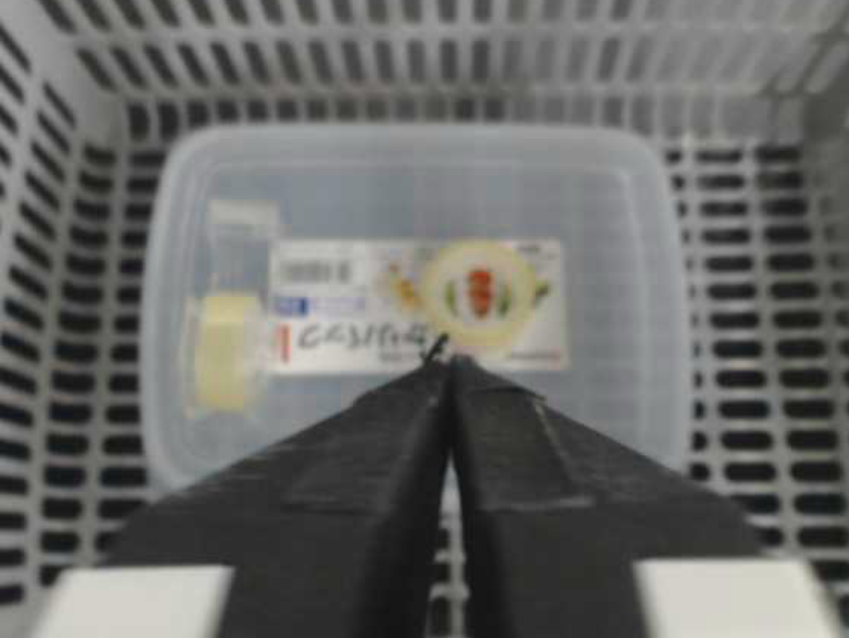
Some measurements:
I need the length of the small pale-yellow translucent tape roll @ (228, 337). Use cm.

It's about 4.1 cm long.

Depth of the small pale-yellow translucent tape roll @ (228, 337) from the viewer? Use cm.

It's about 32.5 cm away.

